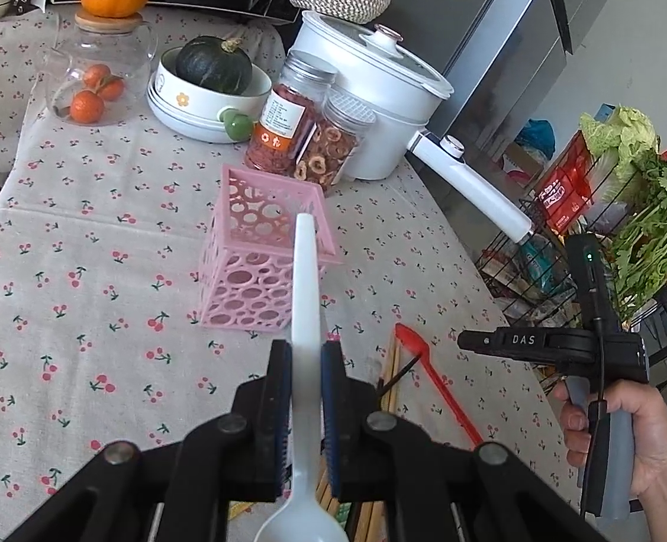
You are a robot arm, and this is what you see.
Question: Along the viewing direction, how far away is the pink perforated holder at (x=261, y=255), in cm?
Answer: 20.9 cm

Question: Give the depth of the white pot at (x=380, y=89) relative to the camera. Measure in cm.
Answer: 38.1 cm

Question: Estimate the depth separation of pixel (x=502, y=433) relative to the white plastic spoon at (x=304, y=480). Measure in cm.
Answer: 20.2 cm

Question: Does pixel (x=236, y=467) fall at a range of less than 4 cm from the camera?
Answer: no

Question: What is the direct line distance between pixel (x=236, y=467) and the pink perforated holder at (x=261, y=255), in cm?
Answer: 15.3 cm

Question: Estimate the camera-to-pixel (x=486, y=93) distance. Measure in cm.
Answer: 65.2 cm

